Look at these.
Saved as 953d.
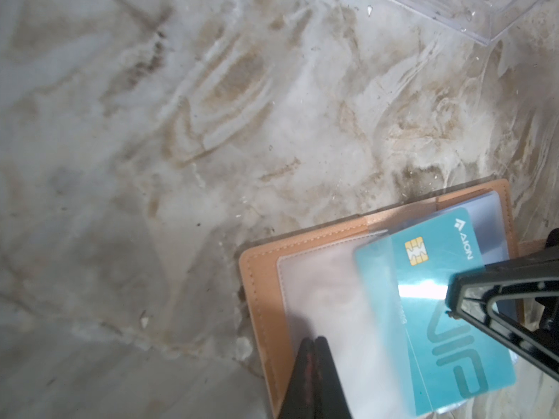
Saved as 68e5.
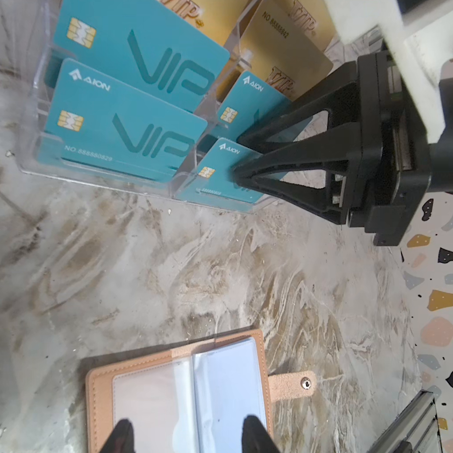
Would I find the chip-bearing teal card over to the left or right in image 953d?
right

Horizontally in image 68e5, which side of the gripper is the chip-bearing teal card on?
left

